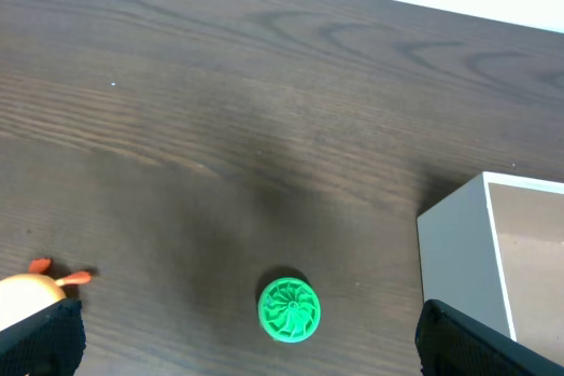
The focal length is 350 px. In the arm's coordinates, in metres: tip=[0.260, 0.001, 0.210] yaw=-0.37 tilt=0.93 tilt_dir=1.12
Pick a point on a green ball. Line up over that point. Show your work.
Green ball: pixel (290, 302)
Going straight down, the gripper lands at: (217, 353)
Error right in the picture ≈ 0.057 m
Error up in the picture ≈ 0.038 m
Picture right, in the arm's axes = (cos(yaw), sin(yaw)) = (cos(-0.37), sin(-0.37)) = (0.932, -0.362)
Picture up, in the arm's axes = (-sin(yaw), cos(yaw)) = (0.362, 0.932)
Move = error right * picture right + error up * picture up = 0.057 * (0.932, -0.362) + 0.038 * (0.362, 0.932) = (0.067, 0.015) m
New position = tip + move = (0.260, 0.001) + (0.067, 0.015) = (0.327, 0.016) m
Length of the move = sqrt(0.067^2 + 0.015^2) = 0.069 m
Lined up already (within 0.02 m)? 0.069 >= 0.02, so no
